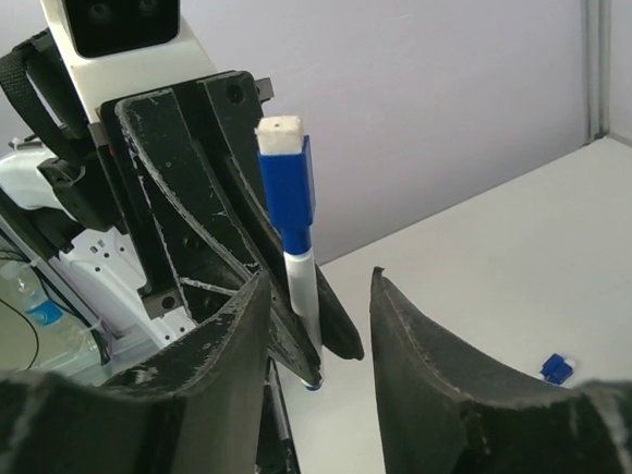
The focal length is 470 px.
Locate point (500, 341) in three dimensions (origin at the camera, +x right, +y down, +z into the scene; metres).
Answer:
(0.238, 0.135, 0.601)

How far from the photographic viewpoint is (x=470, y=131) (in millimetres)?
847

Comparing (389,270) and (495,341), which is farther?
(389,270)

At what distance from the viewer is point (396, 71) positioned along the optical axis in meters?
0.76

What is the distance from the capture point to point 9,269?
75.7 centimetres

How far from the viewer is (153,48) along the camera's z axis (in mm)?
190

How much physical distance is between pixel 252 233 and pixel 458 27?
0.71m

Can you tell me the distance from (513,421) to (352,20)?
2.450 feet

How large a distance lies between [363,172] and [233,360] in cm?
77.6

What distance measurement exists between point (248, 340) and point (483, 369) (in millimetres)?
49

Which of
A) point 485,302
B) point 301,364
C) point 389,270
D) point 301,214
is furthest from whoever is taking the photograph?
point 389,270

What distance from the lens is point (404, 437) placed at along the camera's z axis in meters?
0.09

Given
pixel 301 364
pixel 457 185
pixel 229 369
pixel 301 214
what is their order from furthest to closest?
pixel 457 185
pixel 301 364
pixel 301 214
pixel 229 369

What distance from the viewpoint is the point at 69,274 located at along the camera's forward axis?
78.7 cm

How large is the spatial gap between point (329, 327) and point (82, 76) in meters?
0.14

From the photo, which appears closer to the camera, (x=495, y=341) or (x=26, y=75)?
(x=26, y=75)

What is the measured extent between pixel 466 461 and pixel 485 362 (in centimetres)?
3.0

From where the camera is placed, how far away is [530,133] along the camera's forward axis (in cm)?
87.9

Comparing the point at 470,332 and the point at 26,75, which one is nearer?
the point at 26,75

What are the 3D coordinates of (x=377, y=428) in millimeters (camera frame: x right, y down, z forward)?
(74, 231, 567)

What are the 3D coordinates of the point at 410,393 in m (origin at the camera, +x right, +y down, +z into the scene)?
(0.016, 0.027, 0.082)

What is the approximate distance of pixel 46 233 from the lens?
505 millimetres

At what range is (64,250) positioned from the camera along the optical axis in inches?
20.23
